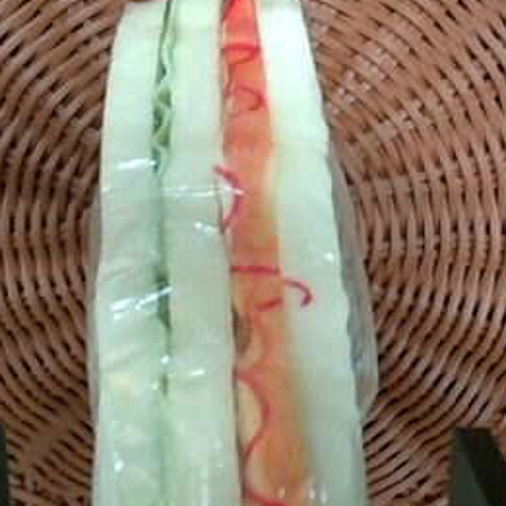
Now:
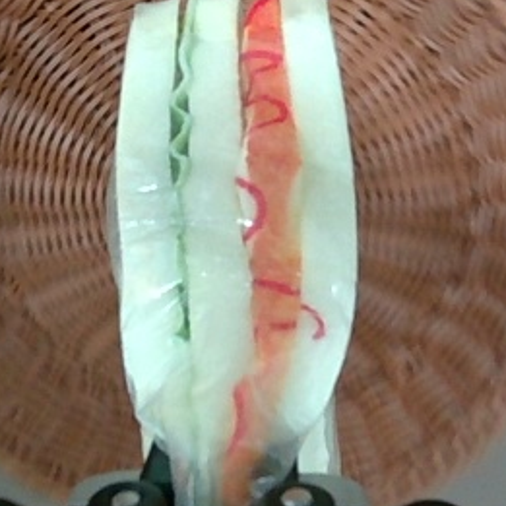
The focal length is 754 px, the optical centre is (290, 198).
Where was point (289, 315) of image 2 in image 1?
moved
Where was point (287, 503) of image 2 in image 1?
on the gripper
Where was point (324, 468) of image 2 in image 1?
moved
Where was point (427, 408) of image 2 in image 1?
out of view
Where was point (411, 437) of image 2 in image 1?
out of view
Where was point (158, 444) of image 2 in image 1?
on the gripper
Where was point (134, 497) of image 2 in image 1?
on the gripper
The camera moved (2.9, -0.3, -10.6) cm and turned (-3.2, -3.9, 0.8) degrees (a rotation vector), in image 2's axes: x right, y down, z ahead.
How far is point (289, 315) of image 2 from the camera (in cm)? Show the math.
Same point in image 1: it moved, so can't triangulate
Estimated depth ~ 13.4 cm
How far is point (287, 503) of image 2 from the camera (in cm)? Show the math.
Same point in image 1: it moves with the camera, so can't triangulate
Estimated depth ~ 11.5 cm
